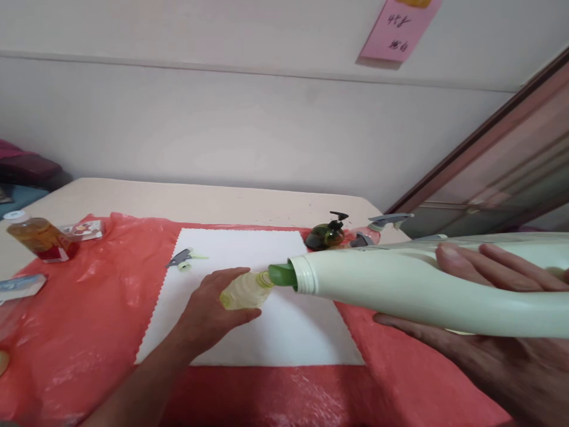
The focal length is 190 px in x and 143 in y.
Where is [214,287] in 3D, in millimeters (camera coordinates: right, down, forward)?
(-90, 130, 230)

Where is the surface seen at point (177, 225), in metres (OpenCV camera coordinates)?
(-0.320, 0.051, 0.507)

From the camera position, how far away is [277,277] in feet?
0.842

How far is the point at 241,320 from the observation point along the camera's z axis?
225 millimetres

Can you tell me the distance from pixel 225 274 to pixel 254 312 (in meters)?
0.073

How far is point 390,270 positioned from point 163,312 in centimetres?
38.8

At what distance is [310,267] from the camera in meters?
0.228

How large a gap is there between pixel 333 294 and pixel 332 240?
36.6cm

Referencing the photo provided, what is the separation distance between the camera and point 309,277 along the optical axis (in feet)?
0.733

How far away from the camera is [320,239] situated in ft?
1.907

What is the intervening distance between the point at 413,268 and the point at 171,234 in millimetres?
505

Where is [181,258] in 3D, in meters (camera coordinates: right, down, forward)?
(-0.248, 0.149, 0.412)

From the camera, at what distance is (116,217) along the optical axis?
434 millimetres

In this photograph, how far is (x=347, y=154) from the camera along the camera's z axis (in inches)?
34.42

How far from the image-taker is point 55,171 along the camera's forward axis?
0.494 metres

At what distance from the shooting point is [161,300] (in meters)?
0.327

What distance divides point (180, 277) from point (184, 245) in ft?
0.384
